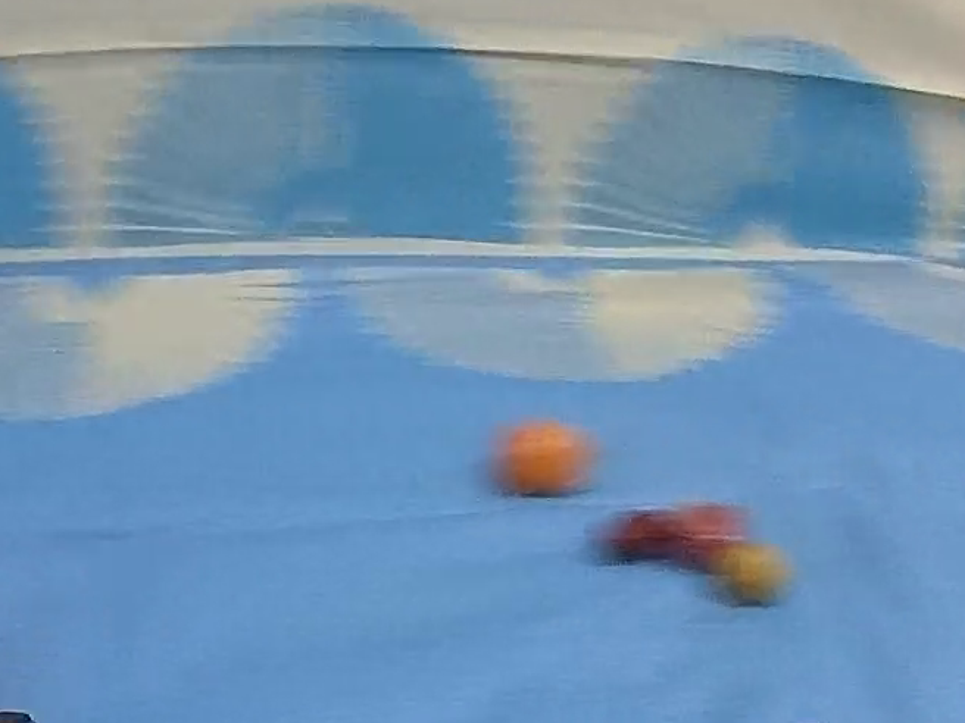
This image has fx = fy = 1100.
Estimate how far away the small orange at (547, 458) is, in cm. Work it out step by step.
True span ≈ 4.5 cm
Edges: (495, 458), (592, 458)
Apparent span = 592 − 495 = 97 px
Distance from the camera = focal length × true span ÷ apparent span = 1100 × 4.5 ÷ 97 = 51.0 cm
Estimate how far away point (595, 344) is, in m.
0.637
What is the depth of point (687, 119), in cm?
69.8
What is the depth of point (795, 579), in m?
0.451
